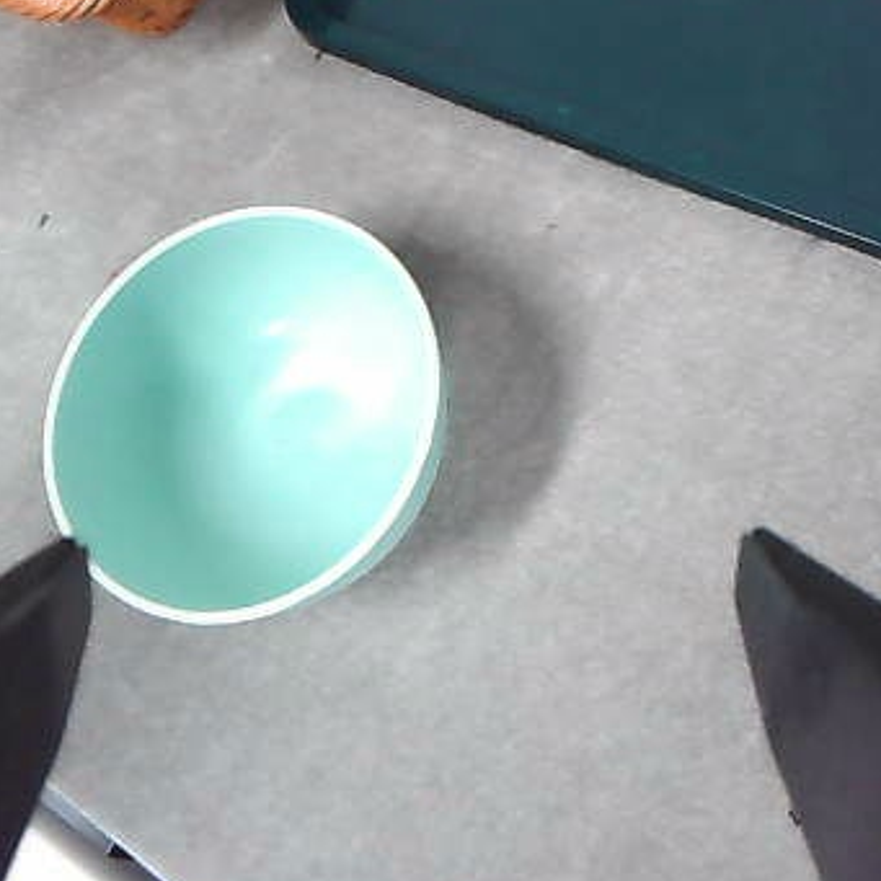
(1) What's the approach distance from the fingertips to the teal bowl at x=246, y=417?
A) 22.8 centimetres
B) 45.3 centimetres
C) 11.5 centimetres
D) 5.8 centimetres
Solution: A
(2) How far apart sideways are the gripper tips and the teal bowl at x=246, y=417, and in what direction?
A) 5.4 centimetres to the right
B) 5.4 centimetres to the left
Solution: B
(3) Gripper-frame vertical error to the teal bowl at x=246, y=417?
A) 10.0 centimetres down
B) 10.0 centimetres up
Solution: A
